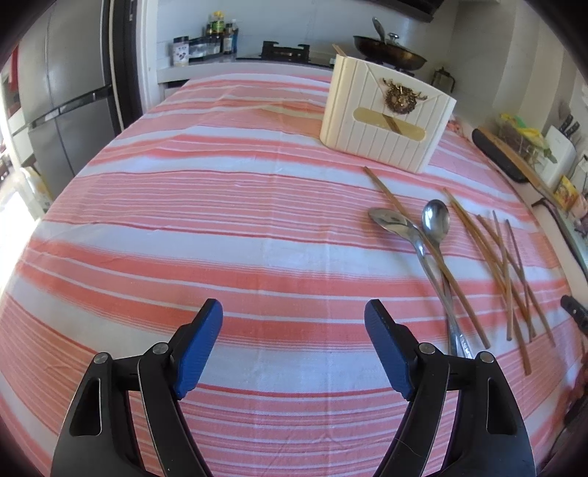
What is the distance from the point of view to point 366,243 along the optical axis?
0.580ft

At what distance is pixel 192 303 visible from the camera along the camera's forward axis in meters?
0.128

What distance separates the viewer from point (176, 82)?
522 mm

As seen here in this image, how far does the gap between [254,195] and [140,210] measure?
0.107 metres

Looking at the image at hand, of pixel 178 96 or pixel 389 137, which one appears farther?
pixel 178 96

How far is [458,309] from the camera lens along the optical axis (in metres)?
0.144

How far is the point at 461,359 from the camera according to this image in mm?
62

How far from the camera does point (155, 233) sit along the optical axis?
0.157m

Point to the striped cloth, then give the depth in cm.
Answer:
(221, 220), 17.3 cm

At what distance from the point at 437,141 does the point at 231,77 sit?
0.545 meters

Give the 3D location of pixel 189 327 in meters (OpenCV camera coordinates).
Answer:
(-0.043, 0.036, 0.084)

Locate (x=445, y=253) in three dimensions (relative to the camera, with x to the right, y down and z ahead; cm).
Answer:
(14.7, 1.0, 18.1)

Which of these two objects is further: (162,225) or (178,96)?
(178,96)

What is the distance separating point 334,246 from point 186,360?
0.130 m

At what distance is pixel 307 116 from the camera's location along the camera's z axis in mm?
340

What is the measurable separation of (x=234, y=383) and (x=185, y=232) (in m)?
0.116

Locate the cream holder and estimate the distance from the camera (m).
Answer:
(386, 117), 0.223 m

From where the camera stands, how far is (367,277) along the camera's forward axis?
156 mm

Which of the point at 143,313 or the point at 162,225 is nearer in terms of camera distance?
the point at 143,313
